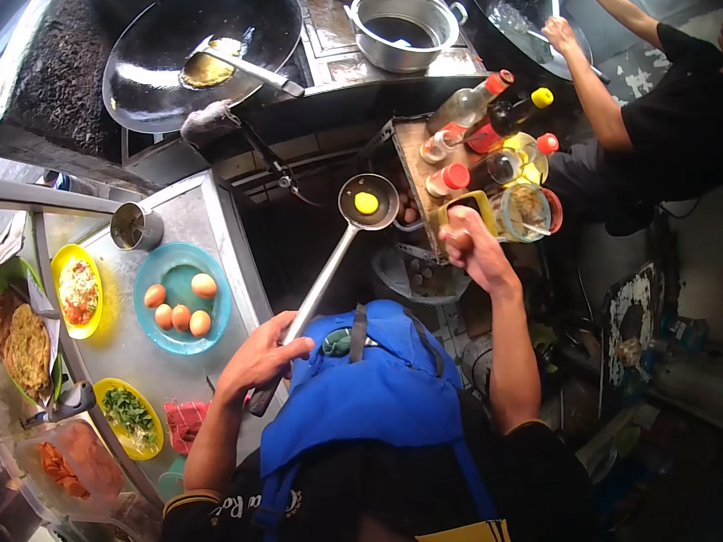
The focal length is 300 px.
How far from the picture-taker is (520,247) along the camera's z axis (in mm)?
1472

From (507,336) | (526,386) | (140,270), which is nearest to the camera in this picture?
(526,386)

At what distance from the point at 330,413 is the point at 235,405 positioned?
13.4 centimetres

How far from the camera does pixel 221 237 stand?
54.3cm

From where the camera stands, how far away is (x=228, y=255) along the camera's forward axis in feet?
1.795

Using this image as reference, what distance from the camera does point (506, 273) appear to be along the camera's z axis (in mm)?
403

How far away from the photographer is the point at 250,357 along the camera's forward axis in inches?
13.62

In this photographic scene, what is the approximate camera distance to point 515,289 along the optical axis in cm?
40.0

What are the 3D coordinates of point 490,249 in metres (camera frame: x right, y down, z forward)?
(0.185, -0.032, 0.404)

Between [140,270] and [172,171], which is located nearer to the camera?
[140,270]

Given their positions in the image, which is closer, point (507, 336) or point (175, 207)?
point (507, 336)

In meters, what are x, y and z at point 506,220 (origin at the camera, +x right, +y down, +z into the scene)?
(0.283, -0.101, 0.534)

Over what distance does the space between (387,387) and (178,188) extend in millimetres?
546

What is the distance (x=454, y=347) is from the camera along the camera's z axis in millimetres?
1457

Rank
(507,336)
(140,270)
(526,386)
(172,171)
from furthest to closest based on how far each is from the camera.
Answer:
(172,171) → (140,270) → (507,336) → (526,386)

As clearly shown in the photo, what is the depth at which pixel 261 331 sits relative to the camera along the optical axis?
37.7cm

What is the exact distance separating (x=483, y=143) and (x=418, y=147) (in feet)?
0.486

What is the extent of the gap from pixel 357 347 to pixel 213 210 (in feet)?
1.250

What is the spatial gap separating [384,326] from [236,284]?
11.59 inches

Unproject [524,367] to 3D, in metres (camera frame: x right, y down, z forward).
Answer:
(0.237, 0.137, 0.374)

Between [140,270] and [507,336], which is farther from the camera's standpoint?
[140,270]

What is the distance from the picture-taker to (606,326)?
68.9 centimetres

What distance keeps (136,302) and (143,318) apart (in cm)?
3.7
